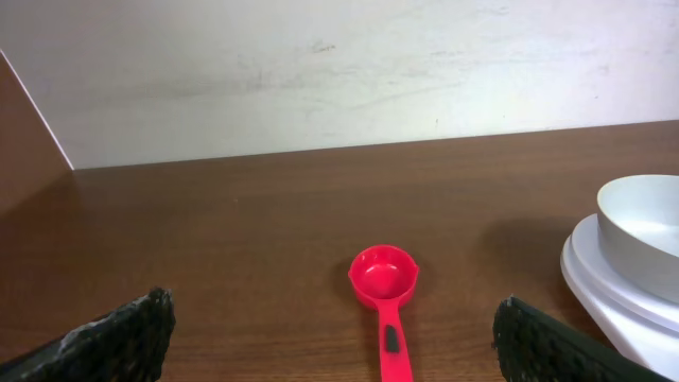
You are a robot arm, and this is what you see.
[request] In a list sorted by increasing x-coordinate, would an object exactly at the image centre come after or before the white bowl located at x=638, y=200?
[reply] before
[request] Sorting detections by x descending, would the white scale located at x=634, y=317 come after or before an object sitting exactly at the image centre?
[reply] before
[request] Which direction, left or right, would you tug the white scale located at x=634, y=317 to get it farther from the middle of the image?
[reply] right
